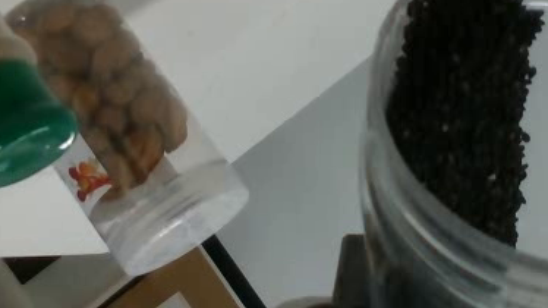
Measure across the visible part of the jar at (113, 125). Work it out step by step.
Physical size ≈ 13.1 cm
Endpoints: (29, 0), (195, 245)
Apparent size = √((195 - 29)² + (245 - 0)²) = 296 px
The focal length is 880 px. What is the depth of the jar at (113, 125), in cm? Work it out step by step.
Distance = focal length × physical size / apparent size = 880 × 13.1 / 296 = 38.9 cm
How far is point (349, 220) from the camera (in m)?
1.077
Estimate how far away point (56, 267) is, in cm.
123.9
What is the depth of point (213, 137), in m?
0.708
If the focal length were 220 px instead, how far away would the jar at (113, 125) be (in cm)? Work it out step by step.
Distance = focal length × physical size / apparent size = 220 × 13.1 / 296 = 9.7 cm
